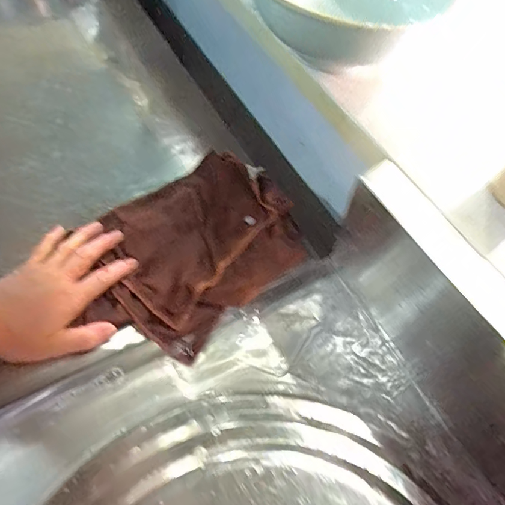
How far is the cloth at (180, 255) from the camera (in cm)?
45.9
